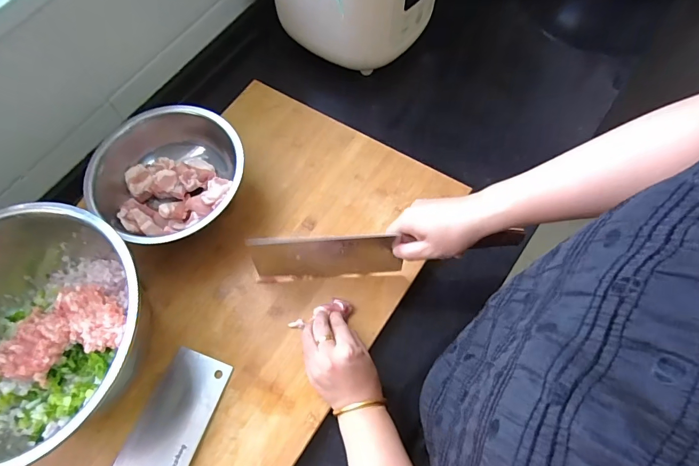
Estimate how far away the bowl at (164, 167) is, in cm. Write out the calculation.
Edge pixels: (84, 175), (243, 174)
Physical size: about 21.7 cm
Apparent size = sqrt((243 - 84)^2 + (175 - 174)^2) = 159 px
Focal length: about 390 px
Depth = focal length * physical size / apparent size = 390 * 21.7 / 159 = 53.2 cm
